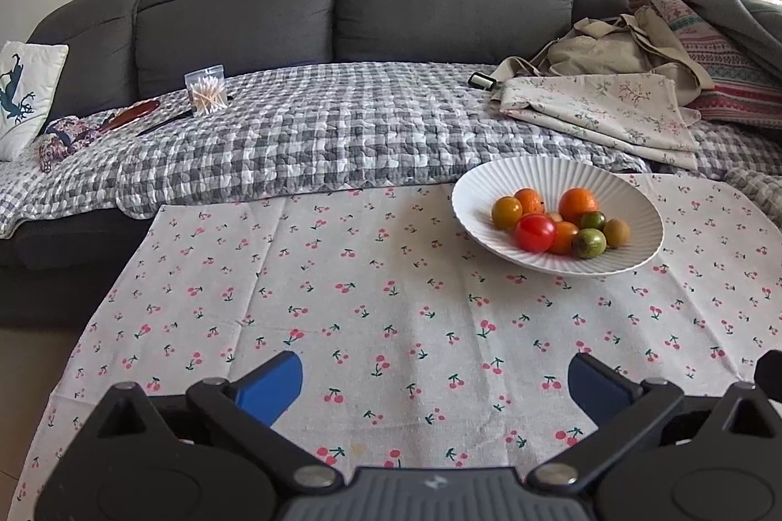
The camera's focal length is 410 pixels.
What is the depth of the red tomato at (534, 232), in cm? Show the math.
Physical size ≈ 3.7 cm
Endpoints: (514, 229), (555, 235)
Size in the image = sqrt((555 - 514)^2 + (235 - 229)^2) = 41 px
Depth = focal length * physical size / size in the image = 410 * 3.7 / 41 = 37.0 cm
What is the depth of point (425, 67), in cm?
82.9
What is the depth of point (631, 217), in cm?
39.8
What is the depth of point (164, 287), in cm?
35.6
